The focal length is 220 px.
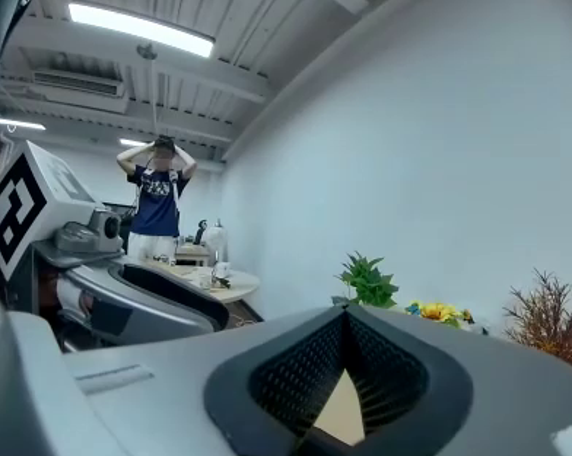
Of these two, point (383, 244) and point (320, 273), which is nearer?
point (383, 244)

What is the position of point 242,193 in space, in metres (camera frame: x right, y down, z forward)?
(-0.685, -0.539, 3.497)

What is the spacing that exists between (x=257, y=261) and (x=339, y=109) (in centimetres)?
201.5

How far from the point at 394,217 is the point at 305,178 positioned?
1.000 metres

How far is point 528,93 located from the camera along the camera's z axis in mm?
404

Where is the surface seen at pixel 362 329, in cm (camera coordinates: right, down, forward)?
(3.2, 4.6, 8.9)

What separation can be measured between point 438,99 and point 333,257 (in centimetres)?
118.6

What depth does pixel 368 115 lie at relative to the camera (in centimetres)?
121.6

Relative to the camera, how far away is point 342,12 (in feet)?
4.262

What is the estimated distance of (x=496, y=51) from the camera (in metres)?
0.472

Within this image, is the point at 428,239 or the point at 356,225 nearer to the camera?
the point at 428,239

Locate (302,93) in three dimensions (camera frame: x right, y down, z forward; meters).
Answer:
(0.116, -1.384, 2.032)

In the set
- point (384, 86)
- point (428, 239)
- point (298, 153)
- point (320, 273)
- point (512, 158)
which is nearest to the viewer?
point (512, 158)

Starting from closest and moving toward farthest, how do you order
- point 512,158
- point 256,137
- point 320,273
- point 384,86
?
point 512,158
point 384,86
point 320,273
point 256,137

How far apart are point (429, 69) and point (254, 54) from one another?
2233 mm

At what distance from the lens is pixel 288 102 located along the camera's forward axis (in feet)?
7.576

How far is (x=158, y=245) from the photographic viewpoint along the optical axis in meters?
1.794

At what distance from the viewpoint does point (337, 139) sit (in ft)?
4.912

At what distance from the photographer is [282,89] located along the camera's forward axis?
2249 millimetres

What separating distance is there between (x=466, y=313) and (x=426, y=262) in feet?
1.326

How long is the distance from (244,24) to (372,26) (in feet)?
4.550

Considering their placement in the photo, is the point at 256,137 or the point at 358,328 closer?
the point at 358,328

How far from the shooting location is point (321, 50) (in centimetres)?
157.6
